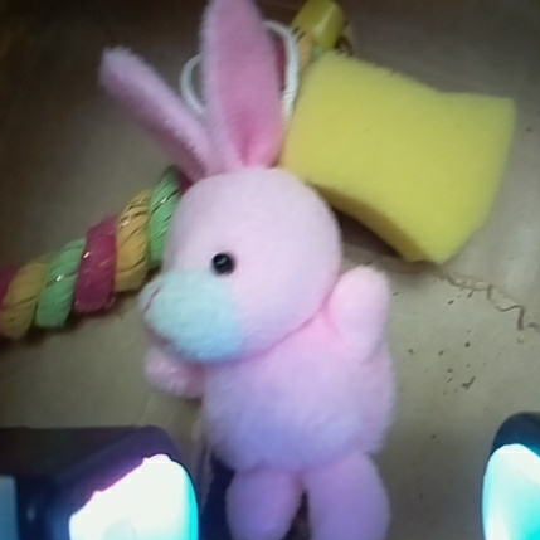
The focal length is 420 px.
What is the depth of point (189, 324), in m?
0.071
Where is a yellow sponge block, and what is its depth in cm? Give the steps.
Position in the image: (398, 159)
Edges: (373, 231), (414, 81)
Span in pixels = √((414 − 373)² + (231 − 81)²) = 156 px
Physical span ≈ 3.4 cm
Depth = focal length × physical span ÷ span in pixels = 420 × 3.4 ÷ 156 = 9.2 cm
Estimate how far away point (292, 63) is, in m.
0.079
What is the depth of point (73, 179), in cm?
11.3
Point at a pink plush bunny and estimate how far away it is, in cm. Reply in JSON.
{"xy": [273, 365], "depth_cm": 7.9}
